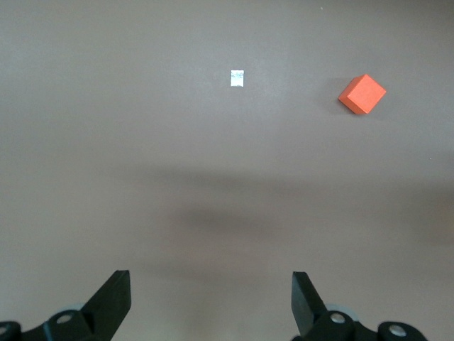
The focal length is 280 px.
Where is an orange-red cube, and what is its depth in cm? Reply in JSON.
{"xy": [363, 92], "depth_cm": 47.0}
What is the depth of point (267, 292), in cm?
60.8
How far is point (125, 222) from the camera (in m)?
0.58
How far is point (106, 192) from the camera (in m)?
0.57
